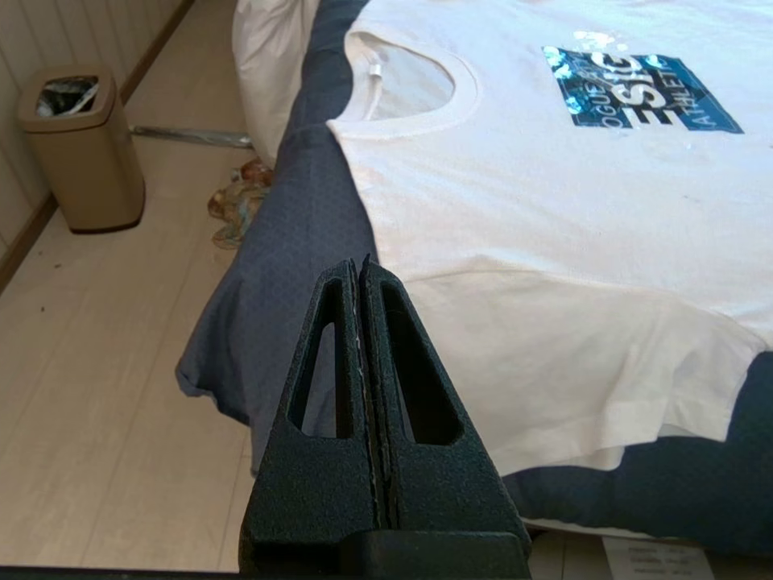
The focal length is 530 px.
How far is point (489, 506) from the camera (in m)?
0.07
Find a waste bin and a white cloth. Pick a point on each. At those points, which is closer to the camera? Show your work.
Waste bin: at (72, 119), depth ≈ 113.1 cm
White cloth: at (605, 252), depth ≈ 35.9 cm
Comparison: 35.9 < 113.1
Closer: white cloth
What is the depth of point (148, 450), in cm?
108.2
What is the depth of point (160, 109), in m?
1.76
